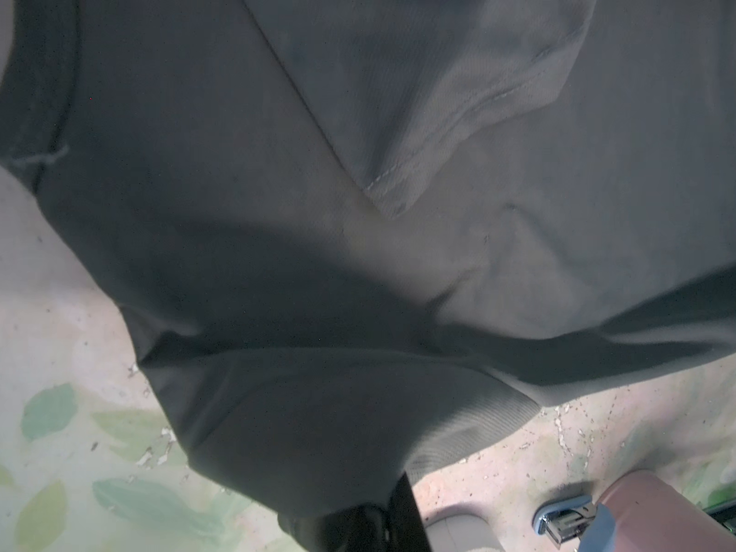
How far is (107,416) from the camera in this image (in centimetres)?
13.6

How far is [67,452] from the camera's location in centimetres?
13.5

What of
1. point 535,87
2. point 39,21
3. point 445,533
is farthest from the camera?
point 445,533

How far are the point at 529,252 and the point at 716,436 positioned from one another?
36.9cm

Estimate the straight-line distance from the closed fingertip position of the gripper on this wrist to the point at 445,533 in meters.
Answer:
0.166

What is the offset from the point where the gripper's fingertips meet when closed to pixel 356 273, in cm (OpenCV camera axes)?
(-1.0, -5.8, 5.5)

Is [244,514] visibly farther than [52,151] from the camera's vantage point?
Yes

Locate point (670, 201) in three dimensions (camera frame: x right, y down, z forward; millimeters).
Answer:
(193, -44, 190)

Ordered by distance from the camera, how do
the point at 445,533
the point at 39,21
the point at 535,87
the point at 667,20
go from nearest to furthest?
1. the point at 39,21
2. the point at 535,87
3. the point at 667,20
4. the point at 445,533

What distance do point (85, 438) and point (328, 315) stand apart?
0.375 feet

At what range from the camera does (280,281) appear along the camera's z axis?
0.447ft

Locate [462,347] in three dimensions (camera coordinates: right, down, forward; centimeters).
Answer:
(5.1, 3.7, 16.2)

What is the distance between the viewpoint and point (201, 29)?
0.372ft

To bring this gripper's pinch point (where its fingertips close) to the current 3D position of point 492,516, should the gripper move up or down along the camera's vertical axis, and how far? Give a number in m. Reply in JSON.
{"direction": "down", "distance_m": 0.123}

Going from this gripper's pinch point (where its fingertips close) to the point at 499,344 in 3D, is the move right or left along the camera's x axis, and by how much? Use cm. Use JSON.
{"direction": "right", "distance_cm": 7.2}

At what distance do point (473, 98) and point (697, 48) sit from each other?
6.12 inches

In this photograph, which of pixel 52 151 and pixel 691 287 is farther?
pixel 691 287

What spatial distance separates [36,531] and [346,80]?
22.6 cm

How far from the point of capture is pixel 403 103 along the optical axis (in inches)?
4.71

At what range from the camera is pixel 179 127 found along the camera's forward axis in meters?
0.118

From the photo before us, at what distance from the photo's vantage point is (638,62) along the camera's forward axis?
0.532 ft

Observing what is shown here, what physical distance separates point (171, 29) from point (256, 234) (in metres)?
0.066

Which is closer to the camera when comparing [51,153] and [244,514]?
[51,153]

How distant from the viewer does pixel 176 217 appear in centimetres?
12.3

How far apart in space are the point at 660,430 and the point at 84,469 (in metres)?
0.430

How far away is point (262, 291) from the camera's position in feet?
0.444

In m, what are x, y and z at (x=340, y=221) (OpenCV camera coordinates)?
(-0.012, -0.022, 0.138)
